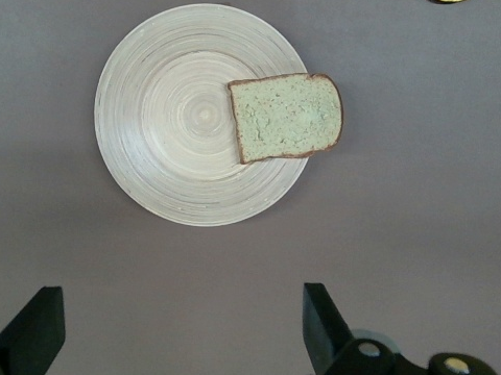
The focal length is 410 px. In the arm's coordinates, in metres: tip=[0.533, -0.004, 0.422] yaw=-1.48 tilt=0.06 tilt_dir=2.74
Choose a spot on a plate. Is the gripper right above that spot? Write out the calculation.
Plate: at (165, 115)
Going straight down, the gripper lands at: (212, 141)
Offset right in the picture ≈ -0.066 m
Offset up in the picture ≈ 0.039 m
Picture right, in the arm's axes = (cos(yaw), sin(yaw)) = (cos(-1.48), sin(-1.48)) = (0.091, -0.996)
Picture up, in the arm's axes = (-sin(yaw), cos(yaw)) = (0.996, 0.091)
Move = offset right × picture right + offset up × picture up = -0.066 × (0.091, -0.996) + 0.039 × (0.996, 0.091) = (0.033, 0.069) m
New position = tip + move = (0.533, -0.004) + (0.033, 0.069) = (0.566, 0.065) m
Length of the move = √(0.033² + 0.069²) = 0.076 m
Lined up (within 0.02 m)? 0.076 ≥ 0.02, so no
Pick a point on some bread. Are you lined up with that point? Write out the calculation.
Bread: at (287, 118)
Going straight down, the gripper lands at: (212, 141)
Offset right in the picture ≈ 0.100 m
Offset up in the picture ≈ 0.035 m
Picture right, in the arm's axes = (cos(yaw), sin(yaw)) = (cos(-1.48), sin(-1.48)) = (0.091, -0.996)
Picture up, in the arm's axes = (-sin(yaw), cos(yaw)) = (0.996, 0.091)
Move = offset right × picture right + offset up × picture up = 0.100 × (0.091, -0.996) + 0.035 × (0.996, 0.091) = (0.044, -0.096) m
New position = tip + move = (0.533, -0.004) + (0.044, -0.096) = (0.577, -0.100) m
Length of the move = √(0.044² + (-0.096)²) = 0.106 m
Lined up (within 0.02 m)? 0.106 ≥ 0.02, so no
